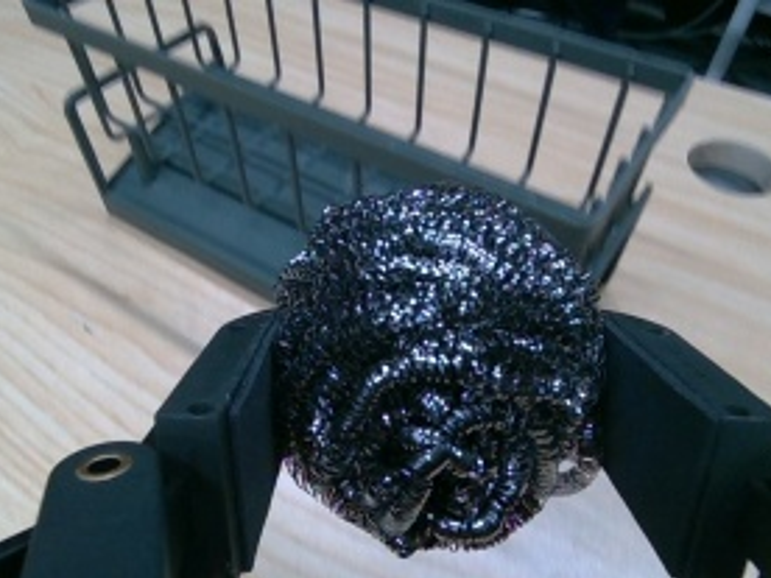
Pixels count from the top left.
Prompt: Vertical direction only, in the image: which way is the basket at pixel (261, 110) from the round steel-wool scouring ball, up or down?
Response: up

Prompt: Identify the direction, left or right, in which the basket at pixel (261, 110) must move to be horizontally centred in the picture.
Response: right

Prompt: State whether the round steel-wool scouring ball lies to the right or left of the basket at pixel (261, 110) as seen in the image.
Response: right

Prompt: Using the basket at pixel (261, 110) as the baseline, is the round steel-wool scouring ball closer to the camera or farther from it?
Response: closer

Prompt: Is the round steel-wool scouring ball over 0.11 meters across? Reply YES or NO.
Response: NO

